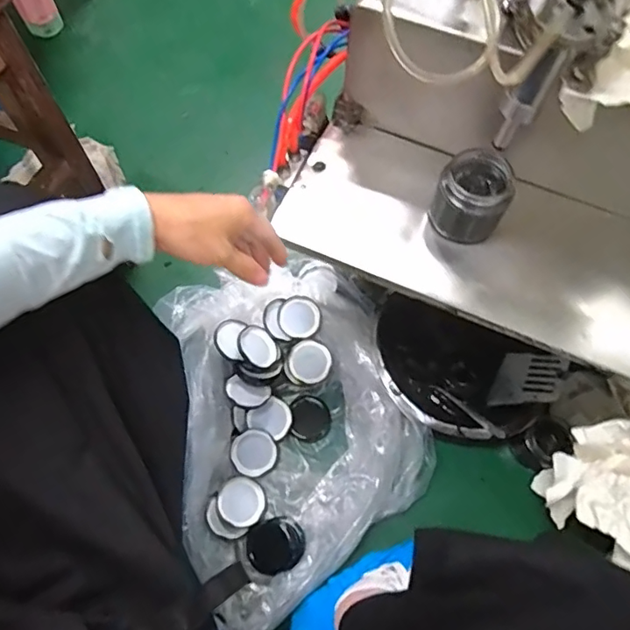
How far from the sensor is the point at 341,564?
65.2cm

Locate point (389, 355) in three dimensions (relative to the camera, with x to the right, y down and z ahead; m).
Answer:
(0.115, 0.062, 0.809)

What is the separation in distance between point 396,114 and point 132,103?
68.1cm

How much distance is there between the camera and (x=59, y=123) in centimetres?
56.7

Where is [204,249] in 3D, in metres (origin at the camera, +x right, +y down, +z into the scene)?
(-0.083, -0.049, 0.388)

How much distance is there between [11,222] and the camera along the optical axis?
32.3 cm

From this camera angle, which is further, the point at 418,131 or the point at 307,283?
the point at 307,283

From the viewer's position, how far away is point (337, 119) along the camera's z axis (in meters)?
0.58

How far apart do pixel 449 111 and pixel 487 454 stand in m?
0.48

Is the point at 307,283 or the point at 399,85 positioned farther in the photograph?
the point at 307,283

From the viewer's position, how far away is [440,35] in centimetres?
46.1

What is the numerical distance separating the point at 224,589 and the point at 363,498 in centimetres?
26.6

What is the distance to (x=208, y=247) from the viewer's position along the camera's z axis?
1.275 feet

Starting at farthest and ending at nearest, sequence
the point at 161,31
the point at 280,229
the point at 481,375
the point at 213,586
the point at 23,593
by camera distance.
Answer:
the point at 161,31 → the point at 481,375 → the point at 280,229 → the point at 213,586 → the point at 23,593

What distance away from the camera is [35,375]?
1.299 ft

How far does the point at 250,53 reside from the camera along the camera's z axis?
3.517 feet

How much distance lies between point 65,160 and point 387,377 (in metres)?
0.49

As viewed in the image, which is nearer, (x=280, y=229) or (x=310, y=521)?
(x=280, y=229)

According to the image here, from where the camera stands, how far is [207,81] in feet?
3.50

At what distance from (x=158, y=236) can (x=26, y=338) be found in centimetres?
13.5

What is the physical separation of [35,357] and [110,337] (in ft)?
0.20

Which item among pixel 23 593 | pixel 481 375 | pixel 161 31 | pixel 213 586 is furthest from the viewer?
pixel 161 31

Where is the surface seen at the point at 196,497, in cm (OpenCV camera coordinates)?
(-15.3, 23.6, 67.4)
